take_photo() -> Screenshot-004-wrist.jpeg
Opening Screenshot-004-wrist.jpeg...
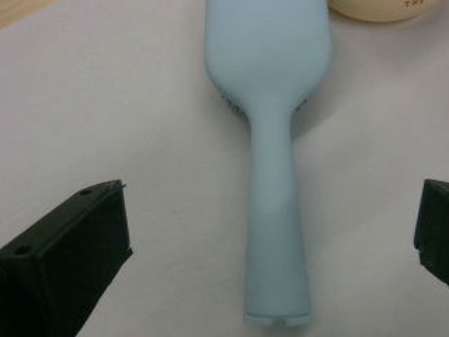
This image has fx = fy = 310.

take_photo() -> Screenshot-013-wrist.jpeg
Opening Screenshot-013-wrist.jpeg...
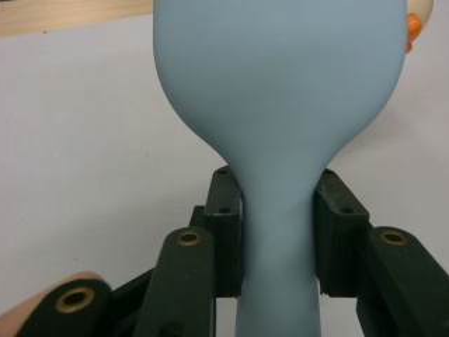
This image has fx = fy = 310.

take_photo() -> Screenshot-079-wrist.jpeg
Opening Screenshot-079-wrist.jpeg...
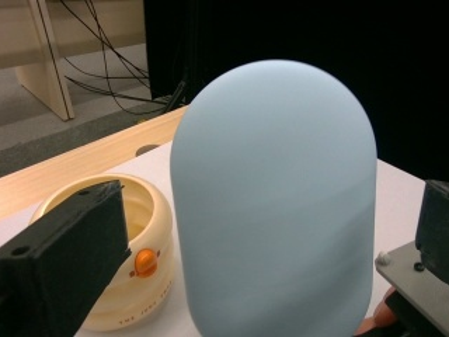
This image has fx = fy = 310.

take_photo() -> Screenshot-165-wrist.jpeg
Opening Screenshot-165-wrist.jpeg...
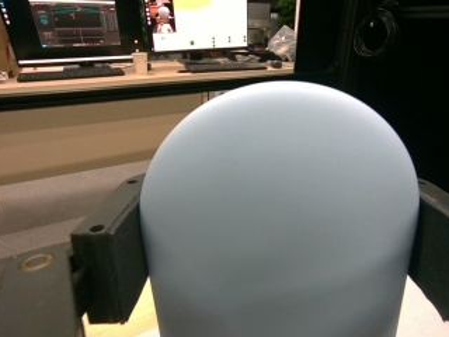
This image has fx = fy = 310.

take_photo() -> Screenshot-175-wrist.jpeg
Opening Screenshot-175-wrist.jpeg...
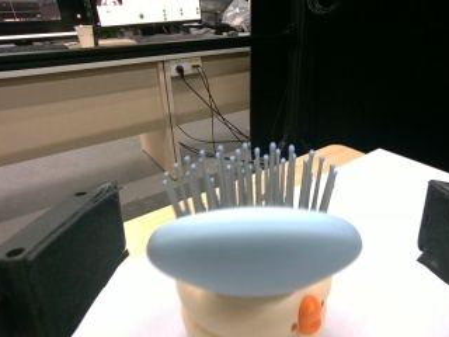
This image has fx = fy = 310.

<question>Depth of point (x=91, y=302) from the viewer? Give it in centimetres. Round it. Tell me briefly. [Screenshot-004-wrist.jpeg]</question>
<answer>The camera is separated from point (x=91, y=302) by 7 centimeters.</answer>
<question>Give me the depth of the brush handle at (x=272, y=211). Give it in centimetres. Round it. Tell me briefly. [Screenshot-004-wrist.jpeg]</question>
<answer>The brush handle at (x=272, y=211) sits 15 centimeters from the camera.</answer>
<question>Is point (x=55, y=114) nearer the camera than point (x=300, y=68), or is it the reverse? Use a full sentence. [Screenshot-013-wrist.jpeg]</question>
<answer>Between point (x=55, y=114) and point (x=300, y=68), the one closer to the camera is point (x=300, y=68).</answer>
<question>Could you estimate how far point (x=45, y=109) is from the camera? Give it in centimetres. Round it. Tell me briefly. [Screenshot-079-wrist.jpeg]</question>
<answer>The distance from the camera to point (x=45, y=109) is 179 centimeters.</answer>
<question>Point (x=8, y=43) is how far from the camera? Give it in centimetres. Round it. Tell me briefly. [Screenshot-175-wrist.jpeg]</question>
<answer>Measured from the camera, point (x=8, y=43) is 151 centimeters away.</answer>
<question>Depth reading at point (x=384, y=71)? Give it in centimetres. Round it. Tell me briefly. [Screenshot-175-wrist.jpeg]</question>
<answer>Looking through the camera, point (x=384, y=71) is about 105 centimeters away.</answer>
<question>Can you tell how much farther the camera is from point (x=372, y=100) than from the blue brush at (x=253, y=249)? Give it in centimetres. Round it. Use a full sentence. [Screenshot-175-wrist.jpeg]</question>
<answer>Taking the blue brush at (x=253, y=249) as the reference, point (x=372, y=100) is farther away by 103 centimeters.</answer>
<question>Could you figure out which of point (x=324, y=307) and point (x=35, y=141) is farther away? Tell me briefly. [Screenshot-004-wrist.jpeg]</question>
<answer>For point (x=324, y=307) versus point (x=35, y=141), the deeper object is point (x=35, y=141).</answer>
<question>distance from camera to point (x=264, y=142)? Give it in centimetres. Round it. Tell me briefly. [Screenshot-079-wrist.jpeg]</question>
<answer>The range from the camera to point (x=264, y=142) is 10 centimeters.</answer>
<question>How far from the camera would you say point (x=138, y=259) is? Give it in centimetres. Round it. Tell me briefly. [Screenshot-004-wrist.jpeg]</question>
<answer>The depth of point (x=138, y=259) is 17 centimeters.</answer>
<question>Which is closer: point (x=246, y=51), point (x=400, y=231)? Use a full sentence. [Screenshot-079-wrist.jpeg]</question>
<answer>The nearer to the camera, of point (x=246, y=51) and point (x=400, y=231), is point (x=400, y=231).</answer>
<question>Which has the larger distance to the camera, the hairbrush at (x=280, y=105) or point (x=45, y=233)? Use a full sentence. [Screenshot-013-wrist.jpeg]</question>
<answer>Between the hairbrush at (x=280, y=105) and point (x=45, y=233), the greater distance from the camera belongs to point (x=45, y=233).</answer>
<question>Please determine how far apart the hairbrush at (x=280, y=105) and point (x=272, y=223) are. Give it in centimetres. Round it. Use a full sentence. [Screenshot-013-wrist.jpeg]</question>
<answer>Going straight from the hairbrush at (x=280, y=105) to point (x=272, y=223) covers 3 centimeters.</answer>
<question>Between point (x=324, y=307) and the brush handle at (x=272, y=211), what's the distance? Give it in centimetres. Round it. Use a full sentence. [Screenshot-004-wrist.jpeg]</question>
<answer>A straight line from point (x=324, y=307) to the brush handle at (x=272, y=211) would be 6 centimeters long.</answer>
